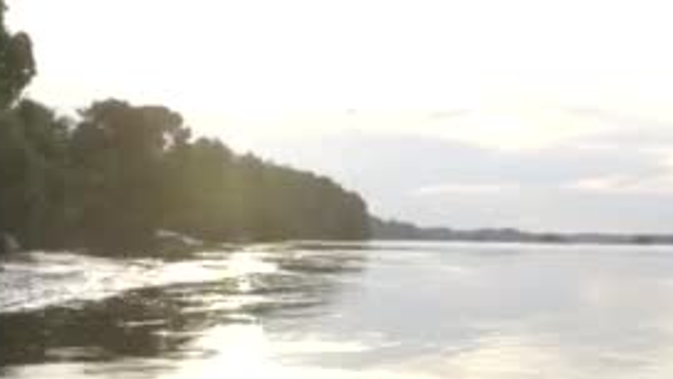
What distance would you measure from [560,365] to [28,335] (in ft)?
21.2

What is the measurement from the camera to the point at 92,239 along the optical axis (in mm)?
71711

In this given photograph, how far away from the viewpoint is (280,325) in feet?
49.9

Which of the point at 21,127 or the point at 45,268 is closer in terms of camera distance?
the point at 45,268

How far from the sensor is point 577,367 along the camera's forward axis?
1164 cm

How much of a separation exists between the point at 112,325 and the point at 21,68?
117 feet

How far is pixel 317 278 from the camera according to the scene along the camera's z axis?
2988cm

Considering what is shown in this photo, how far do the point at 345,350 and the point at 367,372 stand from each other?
71.6 inches

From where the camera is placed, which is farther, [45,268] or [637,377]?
[45,268]

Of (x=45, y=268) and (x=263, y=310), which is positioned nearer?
(x=263, y=310)

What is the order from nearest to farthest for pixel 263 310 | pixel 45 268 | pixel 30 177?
pixel 263 310 → pixel 45 268 → pixel 30 177

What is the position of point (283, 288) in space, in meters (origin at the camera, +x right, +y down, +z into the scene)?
(-1.30, 2.36, 24.33)

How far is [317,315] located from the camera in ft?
56.2

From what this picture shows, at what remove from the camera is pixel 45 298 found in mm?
18459

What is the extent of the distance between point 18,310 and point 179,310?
2.72m

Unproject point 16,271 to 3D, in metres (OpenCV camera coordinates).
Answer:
(-8.13, 2.08, 25.18)

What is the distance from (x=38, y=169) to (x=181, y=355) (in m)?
39.2

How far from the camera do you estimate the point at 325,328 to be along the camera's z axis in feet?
49.6

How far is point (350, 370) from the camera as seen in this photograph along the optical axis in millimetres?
10894

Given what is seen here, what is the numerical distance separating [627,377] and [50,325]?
759 centimetres

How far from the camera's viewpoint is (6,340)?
39.5 feet

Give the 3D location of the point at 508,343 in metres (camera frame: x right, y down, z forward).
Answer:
(2.29, 2.06, 14.04)

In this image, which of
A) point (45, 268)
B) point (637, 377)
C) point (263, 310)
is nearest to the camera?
point (637, 377)
